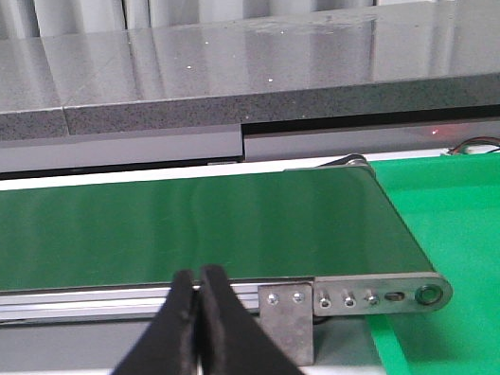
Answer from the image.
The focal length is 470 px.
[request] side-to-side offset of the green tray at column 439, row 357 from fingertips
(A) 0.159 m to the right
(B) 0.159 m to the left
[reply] (A)
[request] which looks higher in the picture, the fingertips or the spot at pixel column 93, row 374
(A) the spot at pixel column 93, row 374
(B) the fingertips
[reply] (B)
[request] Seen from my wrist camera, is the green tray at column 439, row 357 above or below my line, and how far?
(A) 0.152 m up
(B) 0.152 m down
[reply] (B)
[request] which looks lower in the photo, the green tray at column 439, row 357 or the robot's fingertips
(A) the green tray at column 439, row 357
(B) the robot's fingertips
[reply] (A)
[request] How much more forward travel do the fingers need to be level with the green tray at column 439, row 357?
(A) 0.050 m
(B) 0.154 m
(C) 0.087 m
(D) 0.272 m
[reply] (B)
